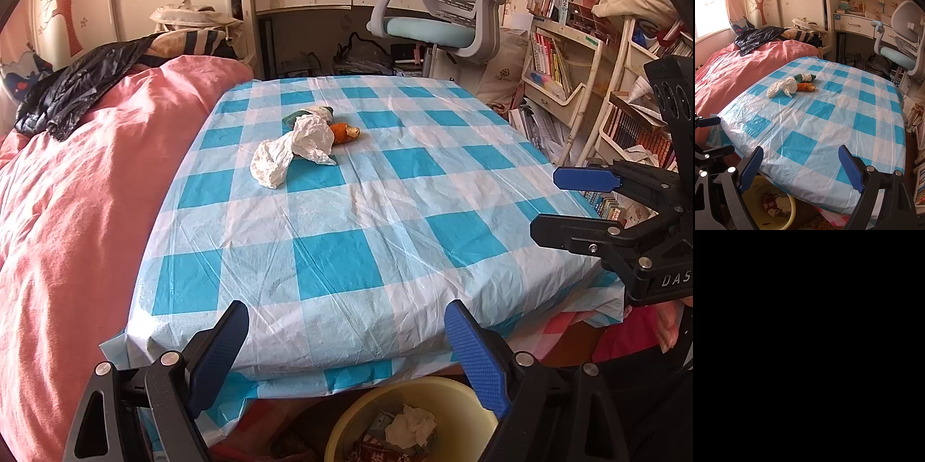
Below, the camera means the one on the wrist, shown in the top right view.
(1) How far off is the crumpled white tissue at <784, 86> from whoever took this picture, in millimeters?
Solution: 290 mm
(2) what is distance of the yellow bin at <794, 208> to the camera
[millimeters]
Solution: 227 mm
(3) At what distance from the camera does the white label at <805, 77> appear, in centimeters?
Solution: 32.2 cm
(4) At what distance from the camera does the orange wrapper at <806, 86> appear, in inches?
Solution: 11.8 in
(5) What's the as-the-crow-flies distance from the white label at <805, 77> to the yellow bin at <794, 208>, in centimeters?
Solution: 39.7 cm
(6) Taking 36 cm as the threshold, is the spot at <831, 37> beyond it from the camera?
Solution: Yes
